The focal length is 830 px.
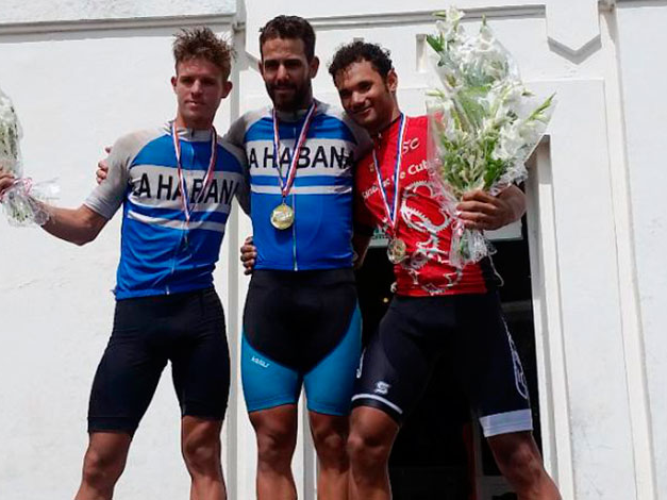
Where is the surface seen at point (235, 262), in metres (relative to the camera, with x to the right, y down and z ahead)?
(-0.64, 0.08, 5.37)

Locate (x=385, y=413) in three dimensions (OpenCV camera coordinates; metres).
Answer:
(0.20, 0.63, 3.17)

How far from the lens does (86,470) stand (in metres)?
3.28

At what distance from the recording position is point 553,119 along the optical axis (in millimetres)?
5403

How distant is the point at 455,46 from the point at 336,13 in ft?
8.91

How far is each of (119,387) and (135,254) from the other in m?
0.54

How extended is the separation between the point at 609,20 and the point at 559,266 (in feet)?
5.63

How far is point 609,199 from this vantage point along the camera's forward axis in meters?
5.21

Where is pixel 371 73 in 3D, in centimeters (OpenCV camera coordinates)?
(16, -73, 342)

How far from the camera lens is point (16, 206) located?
3.20 m

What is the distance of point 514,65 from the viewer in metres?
3.20

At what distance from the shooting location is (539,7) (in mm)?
5481

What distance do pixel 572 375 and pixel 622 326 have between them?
1.42 ft

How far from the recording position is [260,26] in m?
5.63

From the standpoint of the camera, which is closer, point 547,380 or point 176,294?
point 176,294

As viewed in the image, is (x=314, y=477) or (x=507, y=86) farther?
(x=314, y=477)

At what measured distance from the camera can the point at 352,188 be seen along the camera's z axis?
11.4ft

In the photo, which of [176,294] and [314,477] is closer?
[176,294]

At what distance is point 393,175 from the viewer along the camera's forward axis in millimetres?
3342

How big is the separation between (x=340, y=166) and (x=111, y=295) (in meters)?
2.54

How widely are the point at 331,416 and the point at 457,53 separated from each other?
1480 mm
